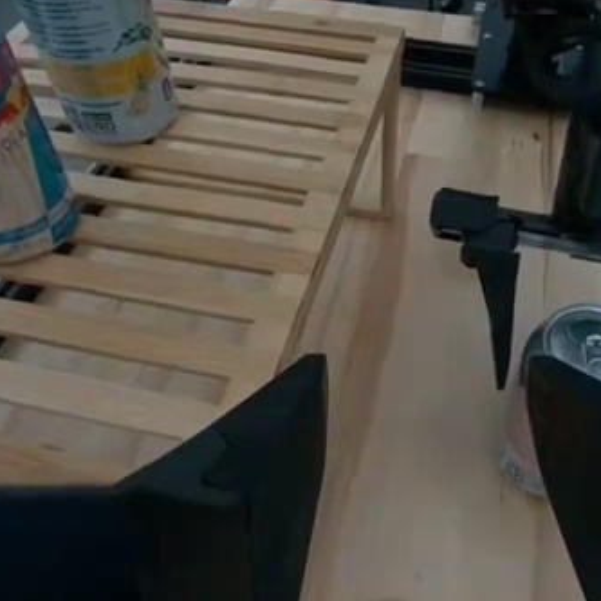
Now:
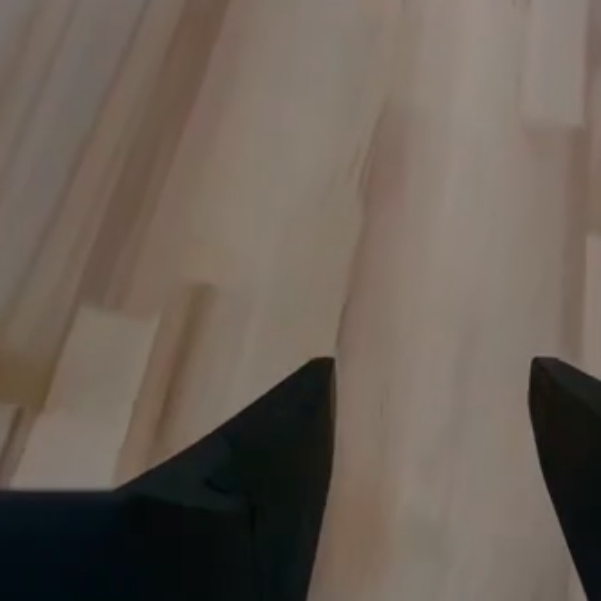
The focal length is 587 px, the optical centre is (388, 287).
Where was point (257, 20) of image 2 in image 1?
[422, 332]
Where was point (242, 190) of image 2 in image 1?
[422, 497]
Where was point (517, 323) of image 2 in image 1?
out of view
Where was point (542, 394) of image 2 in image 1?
on the gripper
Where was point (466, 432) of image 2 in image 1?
out of view
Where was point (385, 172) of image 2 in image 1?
hidden
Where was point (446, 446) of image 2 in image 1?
out of view
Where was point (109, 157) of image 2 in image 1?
hidden
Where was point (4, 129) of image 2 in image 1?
hidden
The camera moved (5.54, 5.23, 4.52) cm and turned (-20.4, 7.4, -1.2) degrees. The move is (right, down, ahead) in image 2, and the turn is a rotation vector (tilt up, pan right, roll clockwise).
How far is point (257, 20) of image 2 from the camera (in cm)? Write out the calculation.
Match in image 1: (422, 332)
Lens distortion: small
With the camera's turn undone = (422, 332) rotated by (20.4, -7.4, 1.2) degrees = (346, 118)
Disparity in y = 118 − 20 = 98 px
Pixels from centre = 118 − 287 = -169 px
Depth = (focal length × move down − pixels from centre × move ahead) ÷ disparity = (587 × 5.23 − (-169) × 4.52) ÷ 98 = (3070.01 − (-763.88)) ÷ 98 = 3833.89 ÷ 98 = 39.1 cm
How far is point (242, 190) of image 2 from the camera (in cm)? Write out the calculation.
Match in image 1: (422, 497)
Lens distortion: small
With the camera's turn undone = (422, 497) rotated by (20.4, -7.4, 1.2) degrees = (343, 279)
Disparity in x = 343 − 242 = 101 px
Pixels from centre = 343 − 388 = -45 px
Depth = (focal length × move right − pixels from centre × move ahead) ÷ disparity = (587 × 5.54 − (-45) × 4.52) ÷ 101 = (3251.98 − (-203.4)) ÷ 101 = 3455.38 ÷ 101 = 34.2 cm
